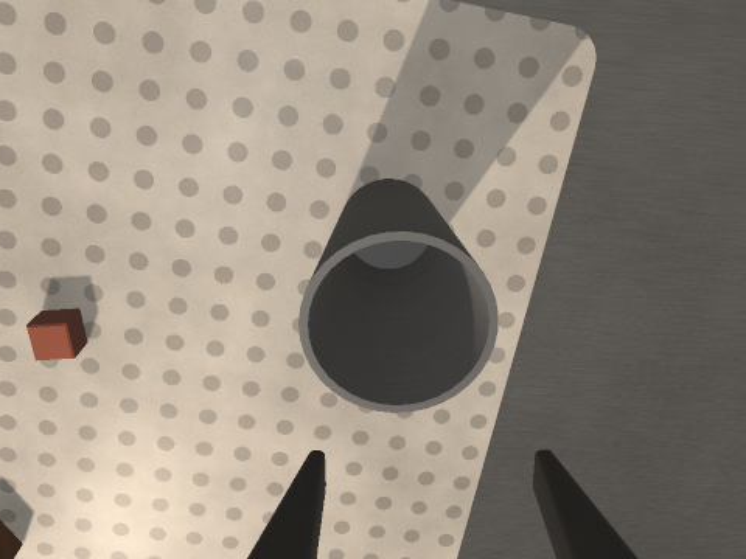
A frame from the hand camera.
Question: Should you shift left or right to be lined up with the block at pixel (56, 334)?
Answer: left

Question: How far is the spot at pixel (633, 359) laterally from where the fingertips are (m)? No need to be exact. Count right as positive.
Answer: +0.12

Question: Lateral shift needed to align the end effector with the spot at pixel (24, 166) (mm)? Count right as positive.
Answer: -170

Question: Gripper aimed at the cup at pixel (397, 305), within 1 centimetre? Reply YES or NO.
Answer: NO

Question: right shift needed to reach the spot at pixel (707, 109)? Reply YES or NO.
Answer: YES

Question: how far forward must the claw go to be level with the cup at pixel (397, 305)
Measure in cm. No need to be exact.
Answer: 15

